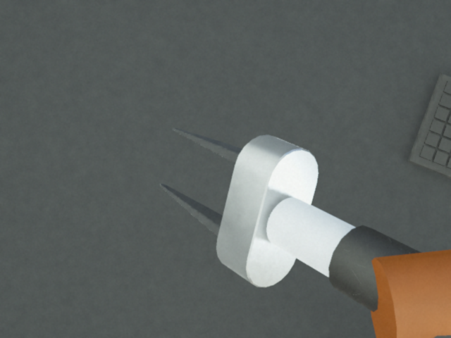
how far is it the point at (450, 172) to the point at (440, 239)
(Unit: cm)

9.1

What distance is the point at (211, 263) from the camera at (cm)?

84.0

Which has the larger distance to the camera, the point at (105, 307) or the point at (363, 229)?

point at (105, 307)

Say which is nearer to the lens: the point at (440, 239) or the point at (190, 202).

point at (190, 202)

